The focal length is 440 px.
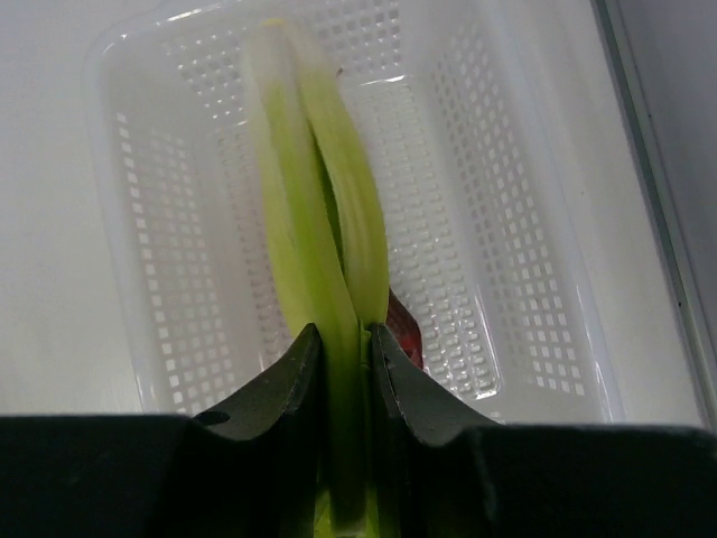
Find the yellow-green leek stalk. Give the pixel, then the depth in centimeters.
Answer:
(319, 202), 14.8 centimeters

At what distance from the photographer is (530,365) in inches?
12.07

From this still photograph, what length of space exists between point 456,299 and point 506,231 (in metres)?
0.072

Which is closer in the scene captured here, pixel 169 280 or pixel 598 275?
pixel 169 280

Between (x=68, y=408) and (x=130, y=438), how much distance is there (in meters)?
0.423

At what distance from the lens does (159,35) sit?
0.938ft

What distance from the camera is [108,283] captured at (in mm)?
377

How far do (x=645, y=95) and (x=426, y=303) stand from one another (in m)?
0.252

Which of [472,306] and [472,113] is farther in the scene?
[472,306]

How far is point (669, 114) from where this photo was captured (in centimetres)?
35.1

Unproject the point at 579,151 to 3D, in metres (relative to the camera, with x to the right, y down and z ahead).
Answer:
(0.179, -0.098, 0.351)

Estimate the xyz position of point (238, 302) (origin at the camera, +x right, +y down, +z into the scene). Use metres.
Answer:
(-0.098, 0.024, 0.357)

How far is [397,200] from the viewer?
35.9 centimetres

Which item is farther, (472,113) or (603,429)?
(472,113)

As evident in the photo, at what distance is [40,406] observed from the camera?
1.227ft

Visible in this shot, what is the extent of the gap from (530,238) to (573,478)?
268mm

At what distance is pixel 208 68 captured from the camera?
322 mm

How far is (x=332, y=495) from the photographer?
121 mm

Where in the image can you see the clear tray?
(504, 223)
